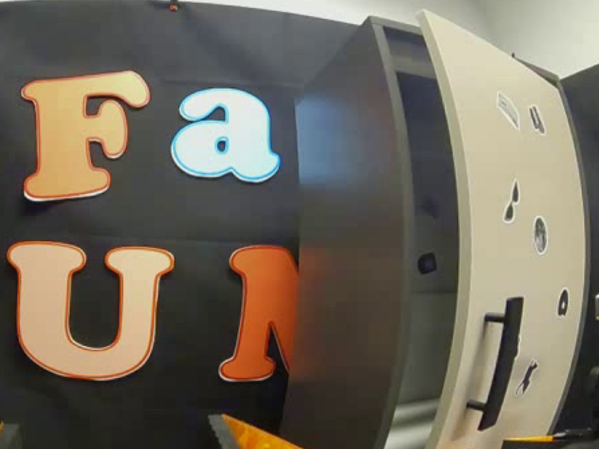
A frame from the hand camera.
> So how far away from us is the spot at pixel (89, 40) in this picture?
88.6 centimeters.
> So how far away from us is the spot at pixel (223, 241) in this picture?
89.0 centimeters.
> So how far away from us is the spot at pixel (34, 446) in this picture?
69.6 centimeters.
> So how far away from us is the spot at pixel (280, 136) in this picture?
98.7 centimeters.
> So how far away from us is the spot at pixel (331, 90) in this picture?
65.4 centimeters.
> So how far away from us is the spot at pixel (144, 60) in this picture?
91.9 centimeters.
